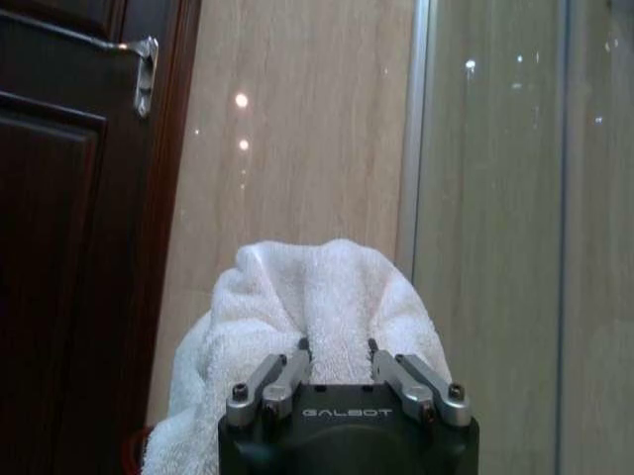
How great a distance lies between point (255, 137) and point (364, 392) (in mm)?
665

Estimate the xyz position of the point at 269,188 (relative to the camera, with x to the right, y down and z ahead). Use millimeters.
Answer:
(-118, -91, 738)

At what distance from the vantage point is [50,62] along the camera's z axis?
71.1cm

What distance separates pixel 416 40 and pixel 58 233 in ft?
2.99

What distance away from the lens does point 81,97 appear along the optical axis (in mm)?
722

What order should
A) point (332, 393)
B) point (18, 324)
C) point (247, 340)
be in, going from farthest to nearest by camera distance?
point (18, 324) > point (247, 340) > point (332, 393)

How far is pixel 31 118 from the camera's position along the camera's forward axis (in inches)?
27.30

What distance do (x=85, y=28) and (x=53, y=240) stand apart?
1.213 feet

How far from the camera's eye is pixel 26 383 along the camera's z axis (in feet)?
2.18

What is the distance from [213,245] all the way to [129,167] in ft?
0.81

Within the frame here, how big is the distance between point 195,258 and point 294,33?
46.5 centimetres

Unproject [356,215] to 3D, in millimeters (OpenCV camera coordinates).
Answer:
(84, -48, 777)

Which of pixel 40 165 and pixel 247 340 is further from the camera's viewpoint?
pixel 40 165

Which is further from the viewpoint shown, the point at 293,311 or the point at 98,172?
the point at 98,172

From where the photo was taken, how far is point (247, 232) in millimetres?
713

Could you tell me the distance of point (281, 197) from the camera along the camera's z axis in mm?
742

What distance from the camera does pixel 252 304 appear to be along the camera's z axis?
21.4cm

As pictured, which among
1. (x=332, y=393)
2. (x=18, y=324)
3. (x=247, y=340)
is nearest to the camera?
(x=332, y=393)

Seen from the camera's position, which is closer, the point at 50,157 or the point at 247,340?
the point at 247,340

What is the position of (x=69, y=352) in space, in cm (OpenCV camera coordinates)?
(-53.9, 17.9, 68.4)

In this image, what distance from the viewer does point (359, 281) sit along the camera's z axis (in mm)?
209

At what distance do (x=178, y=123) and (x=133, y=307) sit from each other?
11.91 inches

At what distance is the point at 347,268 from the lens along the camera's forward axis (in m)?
0.21
